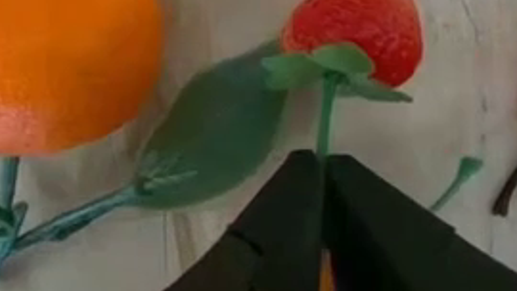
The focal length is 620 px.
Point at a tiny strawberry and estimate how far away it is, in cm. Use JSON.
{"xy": [360, 10], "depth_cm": 11.2}
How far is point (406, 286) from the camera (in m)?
0.063
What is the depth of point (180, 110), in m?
0.128
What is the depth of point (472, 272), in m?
0.065
